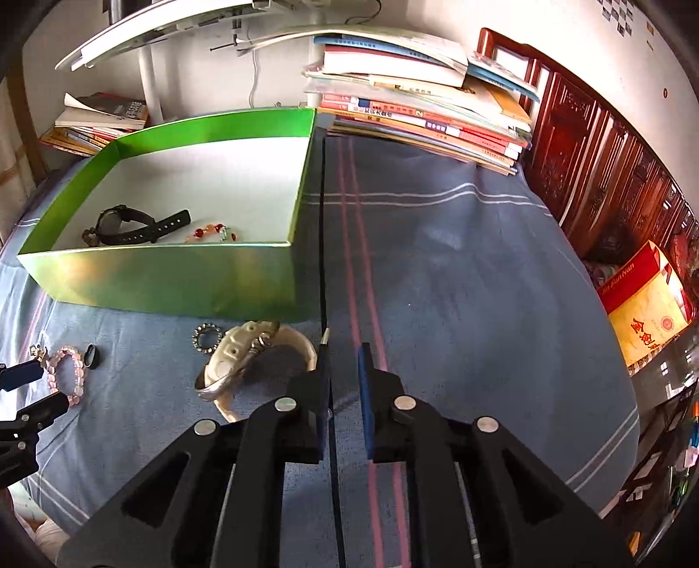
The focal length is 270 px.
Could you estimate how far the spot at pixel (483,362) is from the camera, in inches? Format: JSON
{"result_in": 6.5}
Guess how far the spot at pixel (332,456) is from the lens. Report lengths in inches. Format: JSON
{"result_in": 5.0}
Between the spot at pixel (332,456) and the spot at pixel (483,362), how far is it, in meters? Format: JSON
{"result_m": 0.119}
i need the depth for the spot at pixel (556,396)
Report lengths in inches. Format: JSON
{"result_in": 5.9}
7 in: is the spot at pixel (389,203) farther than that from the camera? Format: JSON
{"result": true}
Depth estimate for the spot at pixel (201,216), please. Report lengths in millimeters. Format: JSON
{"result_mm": 229}
